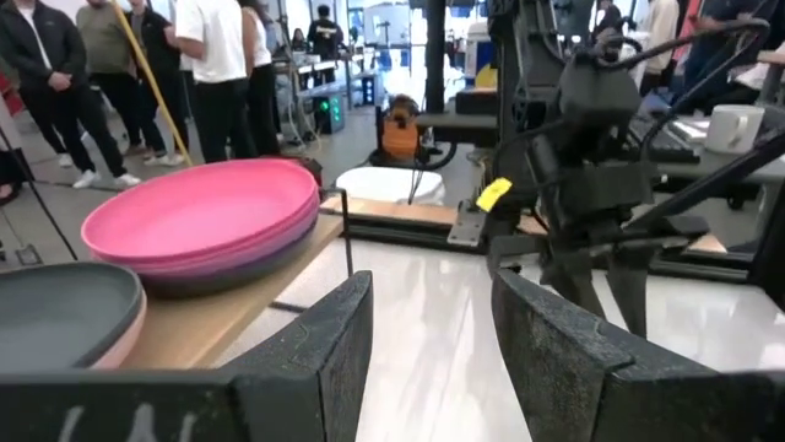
On which side should I place a label so it sits over the pink plate at pixel (202,221), left or right?
Options: left | right
left
To tow the dark grey plate at pixel (61,313) further from the centre of the photo, which side of it should the rope be tied to, right or left?
Options: right | left
left
